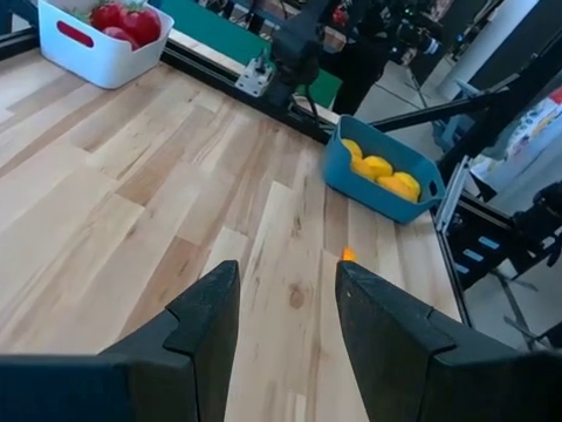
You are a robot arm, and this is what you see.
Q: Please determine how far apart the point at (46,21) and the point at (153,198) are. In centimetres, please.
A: 31.4 cm
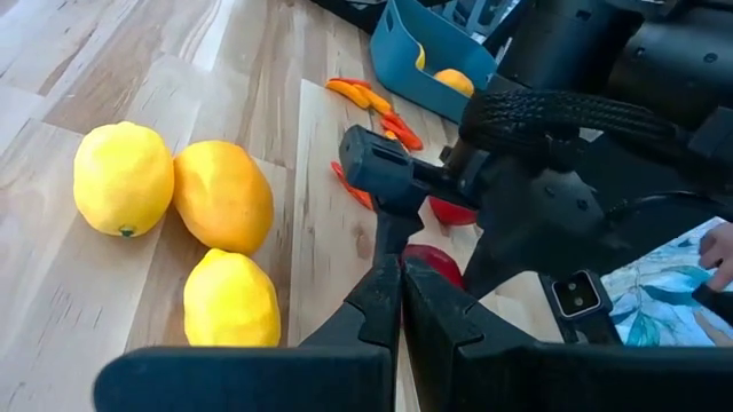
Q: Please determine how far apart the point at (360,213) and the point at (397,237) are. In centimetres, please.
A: 11.7 cm
